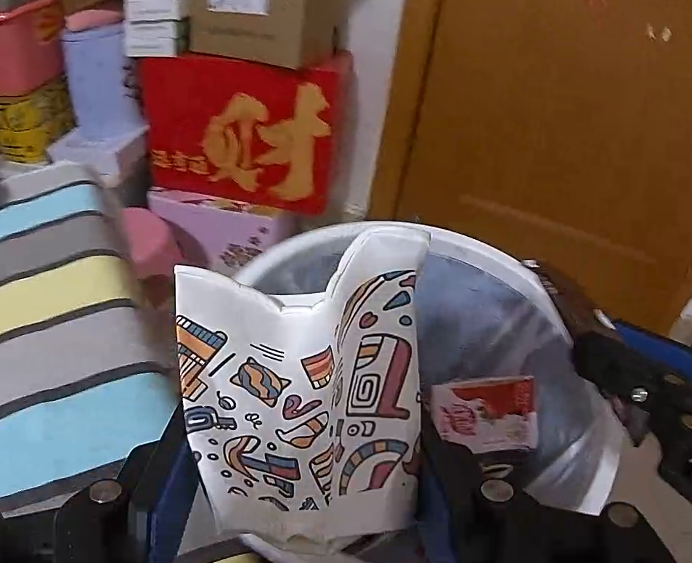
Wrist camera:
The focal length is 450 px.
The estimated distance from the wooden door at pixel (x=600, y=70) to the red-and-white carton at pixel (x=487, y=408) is 29.2 inches.
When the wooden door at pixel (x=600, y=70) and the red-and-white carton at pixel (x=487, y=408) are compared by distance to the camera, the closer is the red-and-white carton.
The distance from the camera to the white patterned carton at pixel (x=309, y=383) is 3.5 inches.
